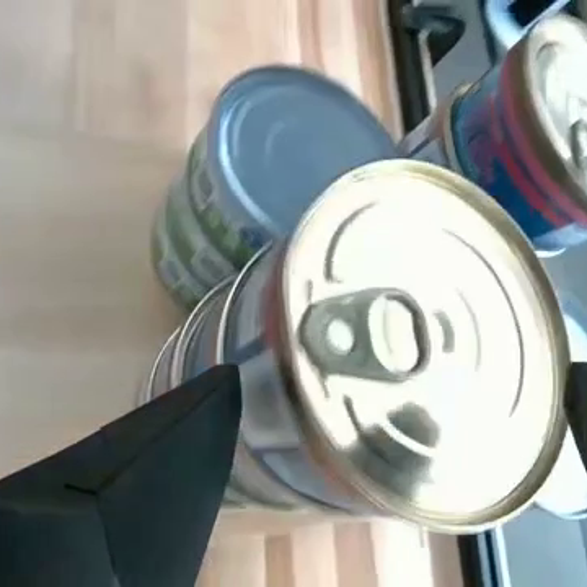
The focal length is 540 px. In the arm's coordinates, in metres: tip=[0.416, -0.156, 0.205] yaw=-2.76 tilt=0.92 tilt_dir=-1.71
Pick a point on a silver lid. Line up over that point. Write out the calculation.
Silver lid: pixel (424, 326)
Where the gripper would land: (401, 390)
Gap right in the image ~ 0.006 m
Gap up in the image ~ 0.014 m
Image right, in the arm's axes = (cos(yaw), sin(yaw)) = (cos(-2.76), sin(-2.76)) = (-0.928, -0.372)
Image up, in the arm's axes = (-sin(yaw), cos(yaw)) = (0.372, -0.928)
Move = gap right * image right + gap up * image up = 0.006 * (-0.928, -0.372) + 0.014 * (0.372, -0.928) = (0.000, -0.015) m
New position = tip + move = (0.416, -0.156) + (0.000, -0.015) = (0.416, -0.171) m
Length of the move = sqrt(0.000**2 + (-0.015)**2) = 0.015 m
Already lined up (within 0.02 m)? 0.015 < 0.02, so yes
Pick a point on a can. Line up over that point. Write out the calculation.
Can: pixel (558, 141)
Where the gripper would land: (401, 390)
Gap right in the image ~ 0.069 m
Gap up in the image ~ 0.095 m
Image right, in the arm's axes = (cos(yaw), sin(yaw)) = (cos(-2.76), sin(-2.76)) = (-0.928, -0.372)
Image up, in the arm's axes = (-sin(yaw), cos(yaw)) = (0.372, -0.928)
Move = gap right * image right + gap up * image up = 0.069 * (-0.928, -0.372) + 0.095 * (0.372, -0.928) = (-0.029, -0.114) m
New position = tip + move = (0.416, -0.156) + (-0.029, -0.114) = (0.387, -0.270) m
Length of the move = sqrt((-0.029)**2 + (-0.114)**2) = 0.118 m
Already lined up (within 0.02 m)? 0.118 >= 0.02, so no
